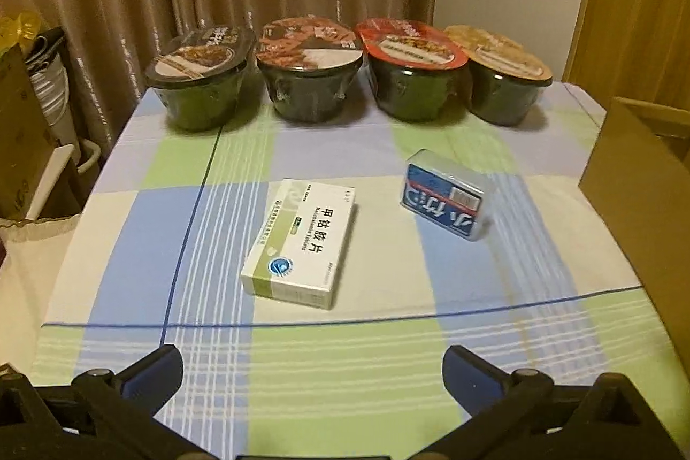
Estimate the white Mecobalamin tablet box @ [296, 252]'s real width, not how big it looks in the image. Roughly is fine.
7 cm
Tell me how far it is between the white Mecobalamin tablet box @ [296, 252] and the cardboard box @ [652, 187]. Roughly is fine.
35 cm
Camera distance of the cardboard box @ [652, 187]? Roughly is fine.
28 cm
What's the depth to the white Mecobalamin tablet box @ [296, 252]? Roughly is fine.
31 cm
